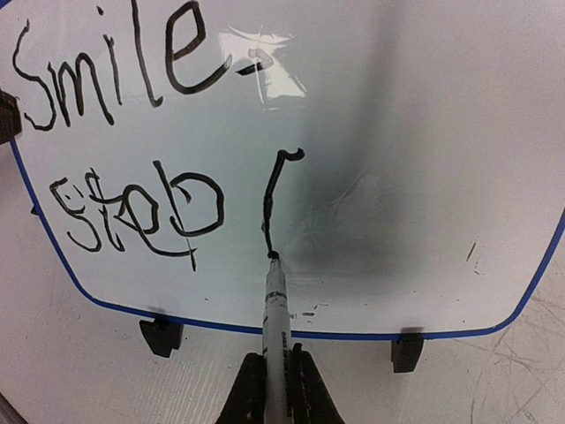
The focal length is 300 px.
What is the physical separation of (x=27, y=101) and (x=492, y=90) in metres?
0.209

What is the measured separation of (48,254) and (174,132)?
0.239m

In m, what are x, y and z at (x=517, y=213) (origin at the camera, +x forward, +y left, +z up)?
(0.106, -0.107, 0.000)

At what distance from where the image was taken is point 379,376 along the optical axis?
172mm

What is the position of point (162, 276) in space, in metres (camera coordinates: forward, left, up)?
(0.161, 0.064, -0.036)

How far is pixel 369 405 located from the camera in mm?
164

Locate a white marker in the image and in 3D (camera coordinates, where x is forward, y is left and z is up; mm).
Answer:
(276, 322), at (102, 0, -38)

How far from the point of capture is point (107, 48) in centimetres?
9.7

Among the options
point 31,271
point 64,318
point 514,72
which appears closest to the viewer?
point 514,72

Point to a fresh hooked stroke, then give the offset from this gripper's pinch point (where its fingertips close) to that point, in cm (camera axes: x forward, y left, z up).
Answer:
(268,198), offset (3.0, 0.5, 5.7)

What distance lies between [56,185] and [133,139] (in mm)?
68

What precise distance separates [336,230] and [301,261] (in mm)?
23

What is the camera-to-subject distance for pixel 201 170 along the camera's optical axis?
122 mm

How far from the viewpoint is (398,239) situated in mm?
124

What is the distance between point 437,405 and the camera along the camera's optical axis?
15.6cm

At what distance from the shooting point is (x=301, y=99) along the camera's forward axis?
10.0cm

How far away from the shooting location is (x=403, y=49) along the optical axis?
0.085m

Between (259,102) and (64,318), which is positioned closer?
(259,102)
